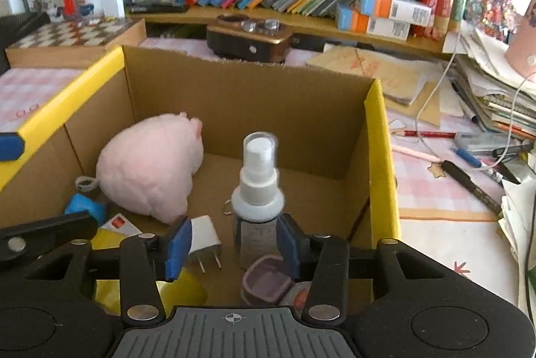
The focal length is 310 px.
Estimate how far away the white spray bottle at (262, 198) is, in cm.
18.5
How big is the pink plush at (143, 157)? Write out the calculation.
Physical span: about 7.7 cm
Endpoints: (105, 146), (193, 173)
Apparent span = sqrt((193 - 105)^2 + (173 - 146)^2) = 92 px
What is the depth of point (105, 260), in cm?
8.2
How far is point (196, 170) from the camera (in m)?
0.281
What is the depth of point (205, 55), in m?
0.521
